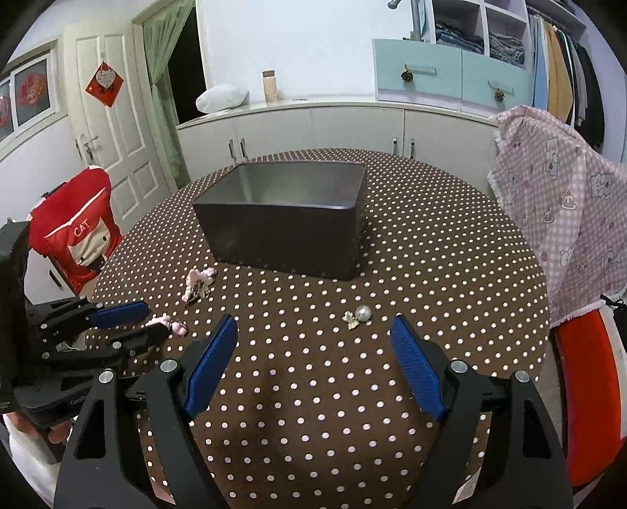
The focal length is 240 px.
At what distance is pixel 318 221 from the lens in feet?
0.538

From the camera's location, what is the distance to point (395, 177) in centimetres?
34.2

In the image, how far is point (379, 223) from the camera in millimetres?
252

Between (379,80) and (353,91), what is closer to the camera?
(379,80)

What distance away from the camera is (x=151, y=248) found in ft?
0.854

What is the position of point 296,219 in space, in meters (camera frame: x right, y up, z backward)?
(-0.012, 0.025, -0.168)

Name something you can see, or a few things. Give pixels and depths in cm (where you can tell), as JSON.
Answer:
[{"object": "dark metal box", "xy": [289, 220], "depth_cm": 17.0}, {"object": "pearl earring", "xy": [359, 314], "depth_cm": 16.1}, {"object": "red chair cover", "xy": [74, 234]}, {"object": "pink bead", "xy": [180, 329], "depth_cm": 16.1}, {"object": "pink cloth-covered chair", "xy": [560, 203]}, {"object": "brown polka-dot cloth", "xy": [431, 254], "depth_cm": 20.8}]

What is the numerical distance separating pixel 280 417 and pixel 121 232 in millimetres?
1966

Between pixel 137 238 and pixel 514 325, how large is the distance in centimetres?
44.7

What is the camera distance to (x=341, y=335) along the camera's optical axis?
0.518 ft

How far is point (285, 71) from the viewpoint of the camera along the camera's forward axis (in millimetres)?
1117

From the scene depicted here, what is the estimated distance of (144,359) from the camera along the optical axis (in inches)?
5.72

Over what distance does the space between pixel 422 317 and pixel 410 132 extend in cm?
87.3

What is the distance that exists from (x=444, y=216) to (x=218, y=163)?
116.2 cm

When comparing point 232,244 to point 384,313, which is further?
point 232,244

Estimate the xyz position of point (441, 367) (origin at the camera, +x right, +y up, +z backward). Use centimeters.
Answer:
(4.7, -4.1, -7.2)

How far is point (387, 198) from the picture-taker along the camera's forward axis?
29.4 cm

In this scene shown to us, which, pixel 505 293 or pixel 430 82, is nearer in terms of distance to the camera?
pixel 505 293
